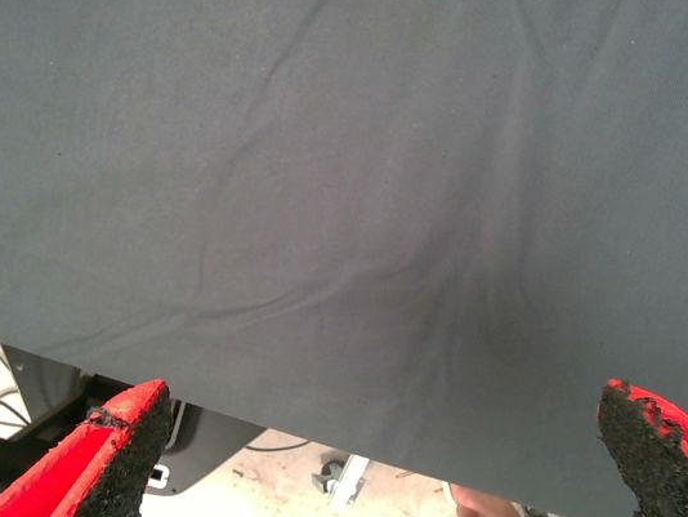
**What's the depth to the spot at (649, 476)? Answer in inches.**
3.2 in.

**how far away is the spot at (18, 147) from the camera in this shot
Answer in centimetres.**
27.5 cm.

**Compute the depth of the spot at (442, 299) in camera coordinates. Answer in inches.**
11.9 in.

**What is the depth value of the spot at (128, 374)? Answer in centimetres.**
31.6 cm.

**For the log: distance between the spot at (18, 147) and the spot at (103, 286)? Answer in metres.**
0.090 m.

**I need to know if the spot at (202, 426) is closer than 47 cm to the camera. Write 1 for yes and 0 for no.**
0

